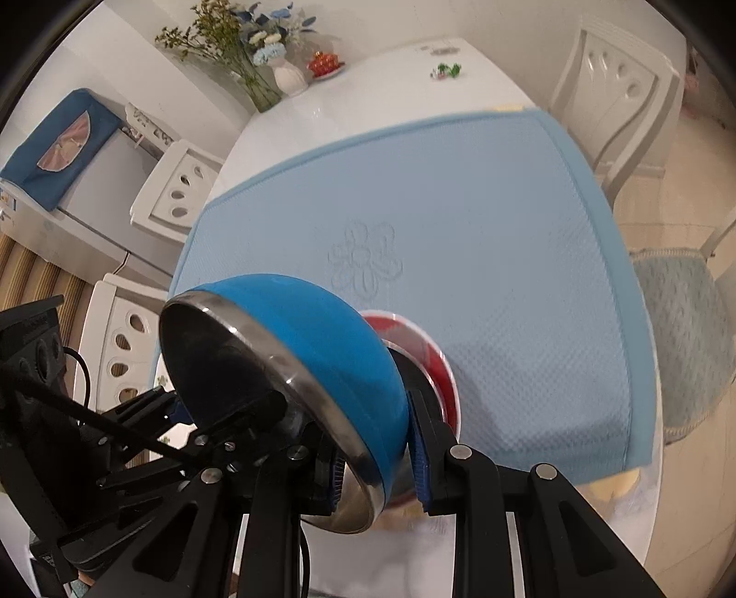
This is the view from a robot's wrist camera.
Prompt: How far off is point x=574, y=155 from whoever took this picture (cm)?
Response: ~24.4 centimetres

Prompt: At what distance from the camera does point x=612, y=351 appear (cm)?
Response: ~18.3 centimetres

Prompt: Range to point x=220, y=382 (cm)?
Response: ~13.6 centimetres

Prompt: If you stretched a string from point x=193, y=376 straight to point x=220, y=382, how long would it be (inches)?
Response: ~0.6 inches

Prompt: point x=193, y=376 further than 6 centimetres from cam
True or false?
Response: true

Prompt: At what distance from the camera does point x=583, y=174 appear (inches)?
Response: ~9.2 inches

